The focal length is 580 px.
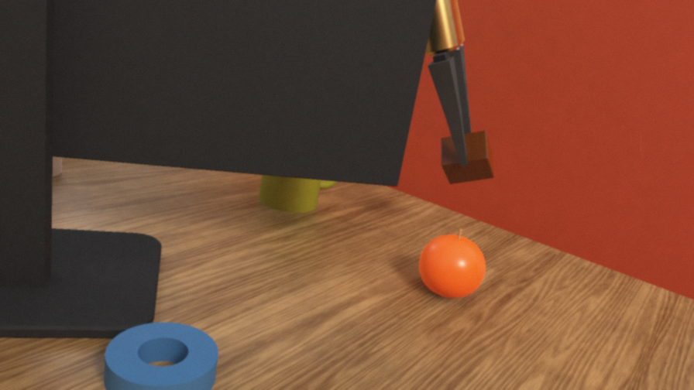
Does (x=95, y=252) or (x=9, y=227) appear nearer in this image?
(x=9, y=227)

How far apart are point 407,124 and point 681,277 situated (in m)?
0.674

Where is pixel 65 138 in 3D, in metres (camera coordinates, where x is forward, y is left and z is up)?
(0.435, 0.212, 0.042)

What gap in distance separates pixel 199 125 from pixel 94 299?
155 millimetres

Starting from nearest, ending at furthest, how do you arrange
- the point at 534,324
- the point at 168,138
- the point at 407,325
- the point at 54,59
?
the point at 54,59 < the point at 168,138 < the point at 407,325 < the point at 534,324

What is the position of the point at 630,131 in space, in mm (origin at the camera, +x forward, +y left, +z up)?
(936, -461, 102)

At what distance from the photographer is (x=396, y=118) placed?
49.5 cm

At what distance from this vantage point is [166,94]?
442mm

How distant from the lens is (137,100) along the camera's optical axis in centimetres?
43.8

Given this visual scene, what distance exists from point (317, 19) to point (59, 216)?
345 mm

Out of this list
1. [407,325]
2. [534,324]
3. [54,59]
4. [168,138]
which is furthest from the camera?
[534,324]

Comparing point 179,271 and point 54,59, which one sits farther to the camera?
point 179,271

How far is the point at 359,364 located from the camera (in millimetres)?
437

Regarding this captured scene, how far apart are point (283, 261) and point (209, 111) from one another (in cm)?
18.9

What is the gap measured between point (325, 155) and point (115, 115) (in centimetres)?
16.9

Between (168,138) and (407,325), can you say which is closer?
(168,138)

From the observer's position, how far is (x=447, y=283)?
540 millimetres

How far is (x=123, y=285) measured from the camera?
0.466 m

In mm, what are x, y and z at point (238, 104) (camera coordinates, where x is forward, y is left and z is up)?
(458, 86, 72)

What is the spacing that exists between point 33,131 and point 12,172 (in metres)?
0.034

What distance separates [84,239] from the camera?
0.531 m

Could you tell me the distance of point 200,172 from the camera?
80.5 centimetres

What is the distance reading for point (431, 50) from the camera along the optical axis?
553 millimetres
